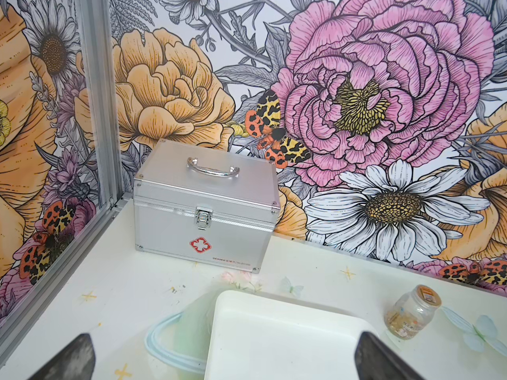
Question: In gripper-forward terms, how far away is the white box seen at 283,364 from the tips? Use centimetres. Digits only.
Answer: 19.7

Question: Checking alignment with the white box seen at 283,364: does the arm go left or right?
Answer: right

